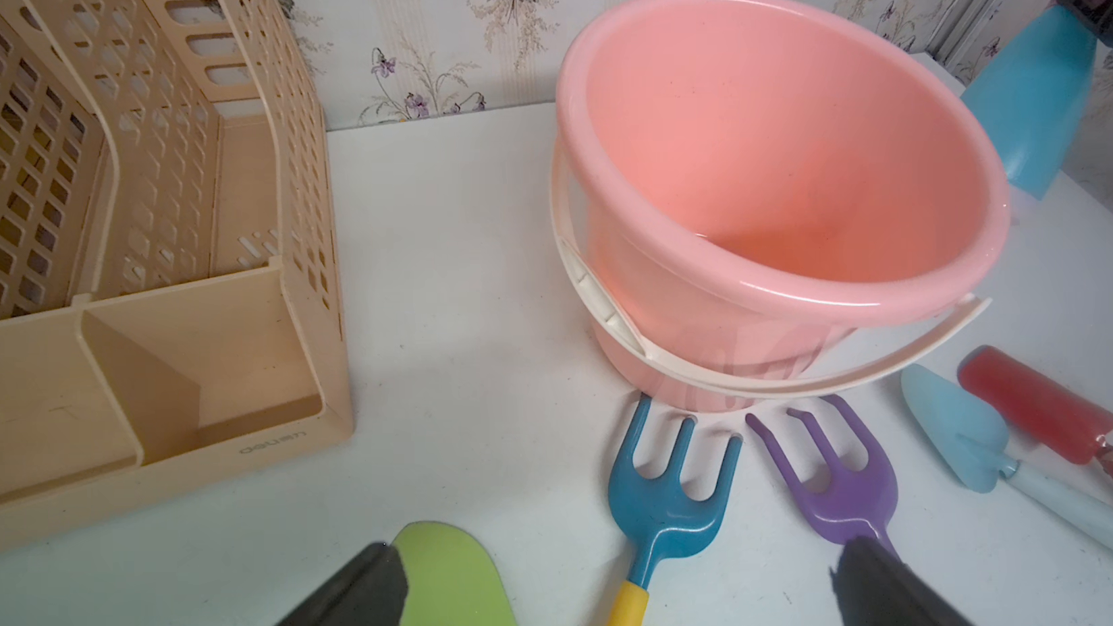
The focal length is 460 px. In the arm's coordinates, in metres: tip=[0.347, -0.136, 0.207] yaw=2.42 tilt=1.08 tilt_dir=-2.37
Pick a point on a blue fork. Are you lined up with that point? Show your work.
Blue fork: at (669, 523)
Spot straight below the gripper: (576, 611)
Error right in the picture ~ 0.051 m
Error up in the picture ~ 0.041 m
Picture right, in the arm's axes = (cos(yaw), sin(yaw)) = (cos(2.42), sin(2.42)) = (-0.751, 0.661)
Picture up, in the arm's axes = (-sin(yaw), cos(yaw)) = (-0.661, -0.751)
Move = error right * picture right + error up * picture up = 0.051 * (-0.751, 0.661) + 0.041 * (-0.661, -0.751) = (-0.065, 0.003) m
Target = tip + move = (0.347, -0.136) + (-0.065, 0.003) = (0.282, -0.133) m
Distance to move = sqrt((-0.065)**2 + 0.003**2) = 0.065 m
Lined up (within 0.02 m)? 0.065 >= 0.02, so no
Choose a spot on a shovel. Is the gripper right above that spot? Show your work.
Shovel: at (966, 430)
Spot straight below the gripper: (576, 611)
Error right in the picture ~ 0.285 m
Error up in the picture ~ 0.107 m
Picture right, in the arm's axes = (cos(yaw), sin(yaw)) = (cos(2.42), sin(2.42)) = (-0.751, 0.661)
Picture up, in the arm's axes = (-sin(yaw), cos(yaw)) = (-0.661, -0.751)
Move = error right * picture right + error up * picture up = 0.285 * (-0.751, 0.661) + 0.107 * (-0.661, -0.751) = (-0.285, 0.108) m
Target = tip + move = (0.347, -0.136) + (-0.285, 0.108) = (0.062, -0.028) m
Distance to move = sqrt((-0.285)**2 + 0.108**2) = 0.305 m
Lined up (within 0.02 m)? 0.305 >= 0.02, so no
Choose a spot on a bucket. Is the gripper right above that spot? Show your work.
Bucket: at (786, 171)
Spot straight below the gripper: (576, 611)
Error right in the picture ~ 0.133 m
Error up in the picture ~ 0.247 m
Picture right, in the arm's axes = (cos(yaw), sin(yaw)) = (cos(2.42), sin(2.42)) = (-0.751, 0.661)
Picture up, in the arm's axes = (-sin(yaw), cos(yaw)) = (-0.661, -0.751)
Move = error right * picture right + error up * picture up = 0.133 * (-0.751, 0.661) + 0.247 * (-0.661, -0.751) = (-0.263, -0.098) m
Target = tip + move = (0.347, -0.136) + (-0.263, -0.098) = (0.084, -0.234) m
Distance to move = sqrt((-0.263)**2 + (-0.098)**2) = 0.281 m
Lined up (within 0.02 m)? 0.281 >= 0.02, so no
